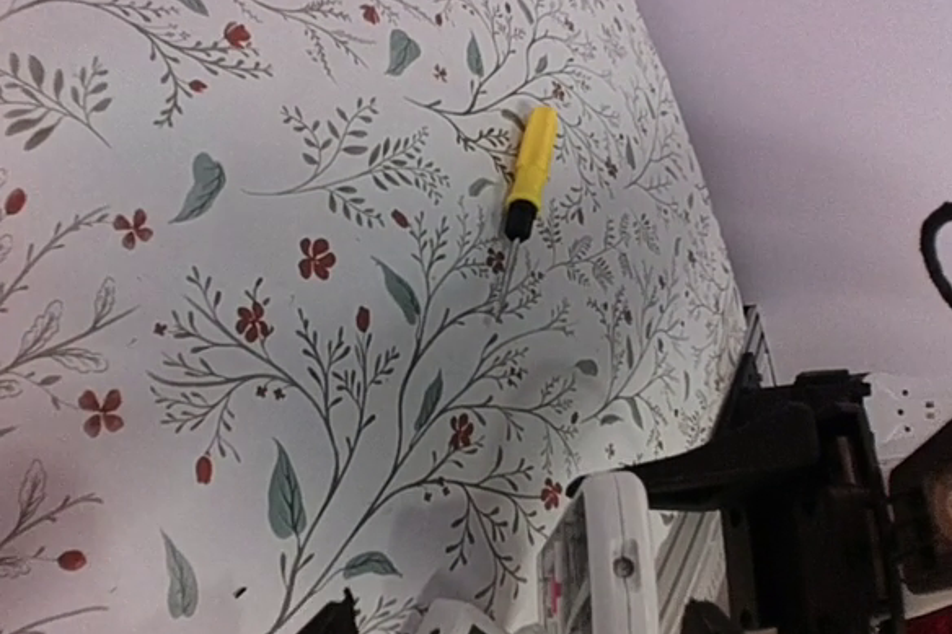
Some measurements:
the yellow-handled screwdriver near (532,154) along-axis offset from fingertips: 10 in
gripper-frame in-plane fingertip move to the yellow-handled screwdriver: right 0 in / up 2 in
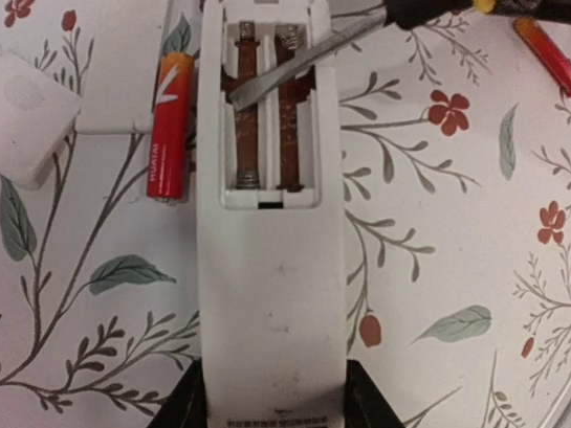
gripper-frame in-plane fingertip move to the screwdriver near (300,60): right 0 in / up 3 in
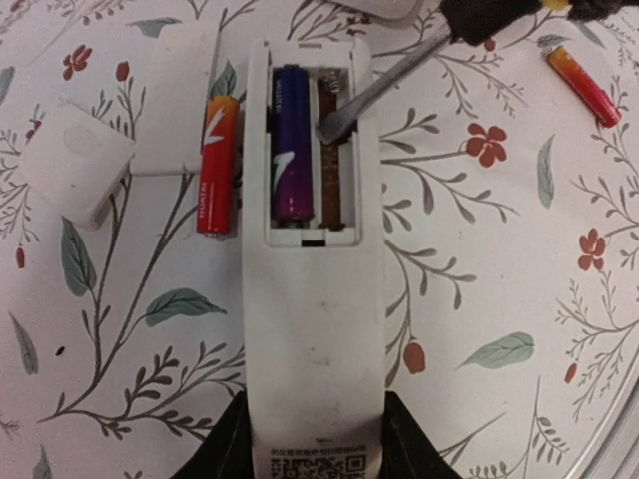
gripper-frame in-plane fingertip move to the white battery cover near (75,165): left 3 in / up 3 in
